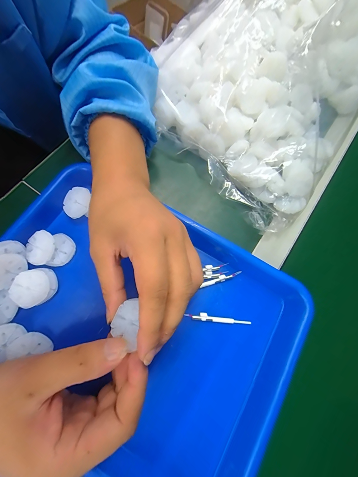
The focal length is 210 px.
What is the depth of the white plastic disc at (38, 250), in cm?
23.2
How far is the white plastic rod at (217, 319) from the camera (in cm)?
23.6
